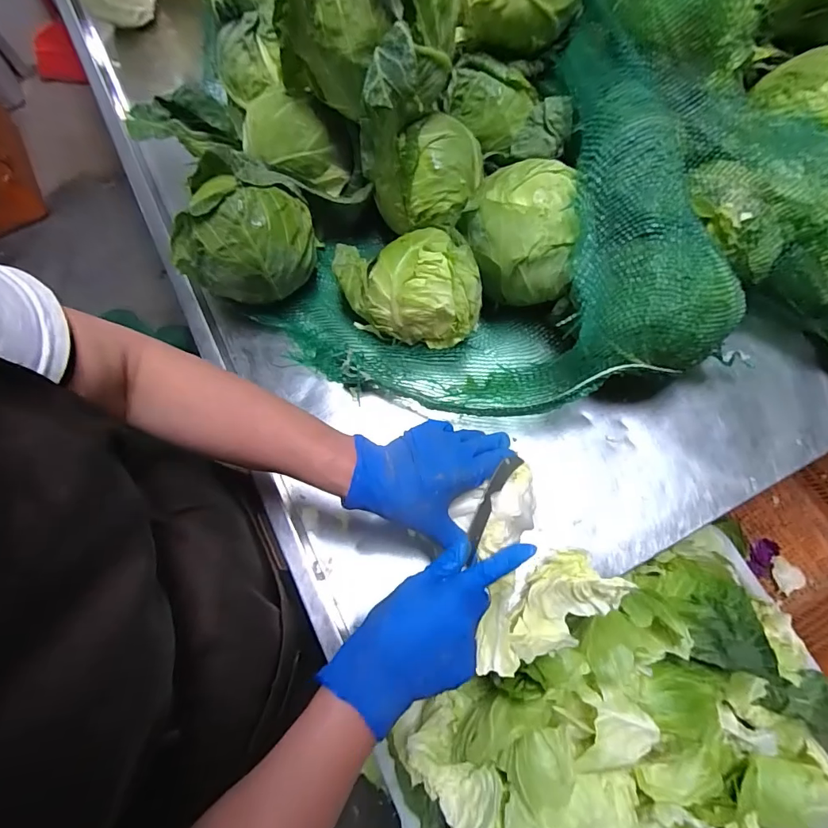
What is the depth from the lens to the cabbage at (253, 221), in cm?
54.8
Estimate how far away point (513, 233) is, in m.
0.482
